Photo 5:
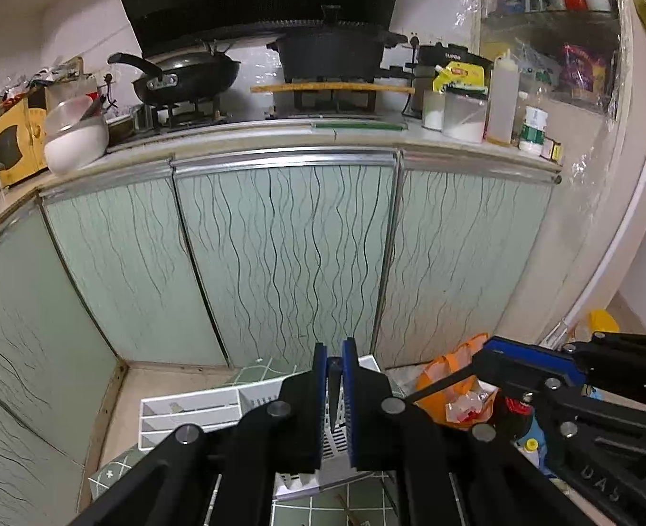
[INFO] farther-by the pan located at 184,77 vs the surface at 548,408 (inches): 18.8
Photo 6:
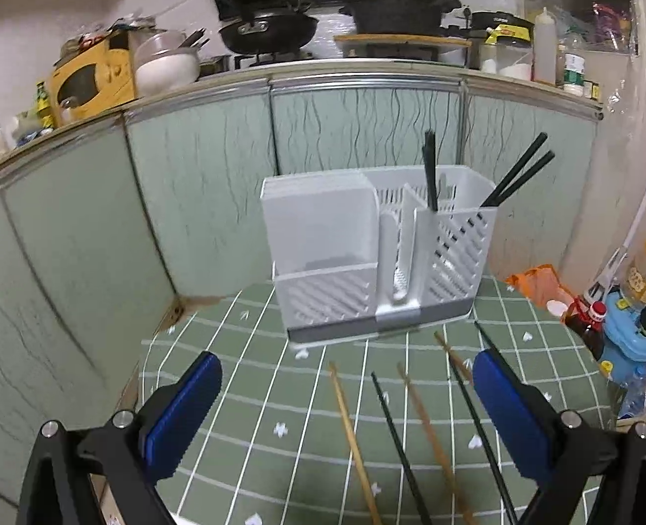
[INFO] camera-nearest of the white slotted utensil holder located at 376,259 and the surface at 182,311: white slotted utensil holder located at 376,259
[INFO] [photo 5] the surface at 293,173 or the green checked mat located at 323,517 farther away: surface at 293,173
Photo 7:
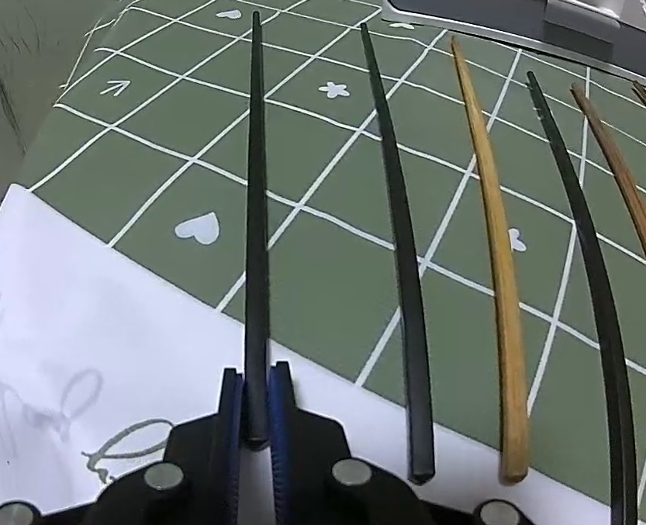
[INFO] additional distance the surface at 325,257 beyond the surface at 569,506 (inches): 1.9
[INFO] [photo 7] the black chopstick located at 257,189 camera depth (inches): 6.9
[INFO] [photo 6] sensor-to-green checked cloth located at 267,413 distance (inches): 11.2
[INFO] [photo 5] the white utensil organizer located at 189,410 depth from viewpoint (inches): 9.0
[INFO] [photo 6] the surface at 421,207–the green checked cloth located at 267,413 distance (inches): 10.5
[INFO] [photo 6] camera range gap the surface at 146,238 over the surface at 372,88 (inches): 10.0
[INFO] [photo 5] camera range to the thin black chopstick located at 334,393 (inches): 4.4
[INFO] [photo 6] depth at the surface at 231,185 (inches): 30.6
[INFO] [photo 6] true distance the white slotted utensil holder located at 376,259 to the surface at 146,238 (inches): 33.1
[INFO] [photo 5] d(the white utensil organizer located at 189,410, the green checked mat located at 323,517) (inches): 9.1
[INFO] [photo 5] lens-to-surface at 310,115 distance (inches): 25.1
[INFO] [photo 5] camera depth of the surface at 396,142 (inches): 20.3
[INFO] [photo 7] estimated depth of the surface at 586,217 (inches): 6.8
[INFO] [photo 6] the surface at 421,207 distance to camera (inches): 11.8
